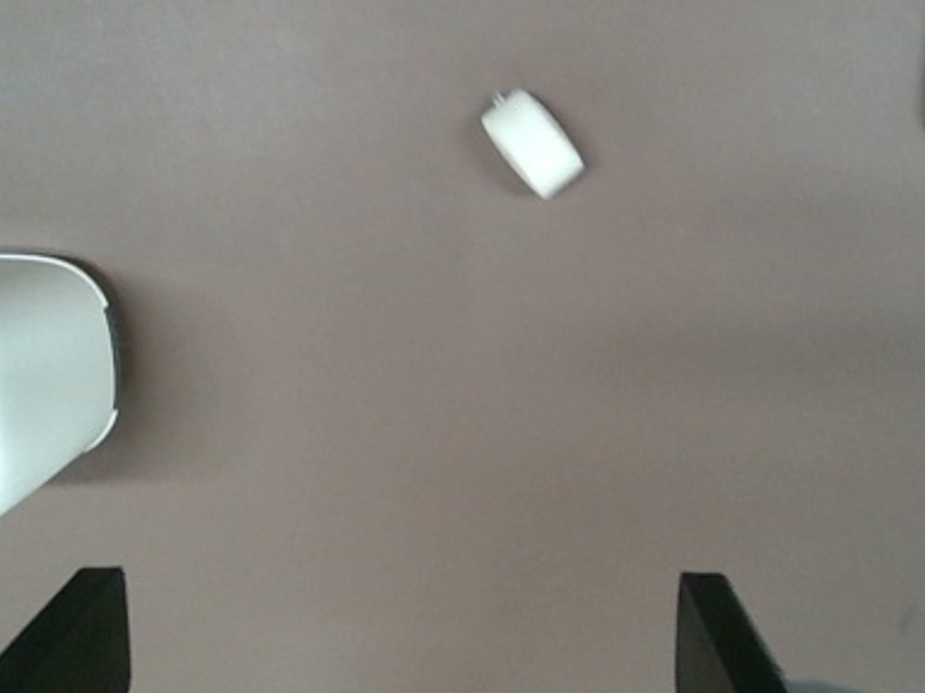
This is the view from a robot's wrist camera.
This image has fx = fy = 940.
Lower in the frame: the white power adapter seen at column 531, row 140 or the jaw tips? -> the jaw tips
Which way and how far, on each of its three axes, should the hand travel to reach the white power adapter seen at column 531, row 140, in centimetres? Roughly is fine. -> right by 5, up by 11, forward by 40
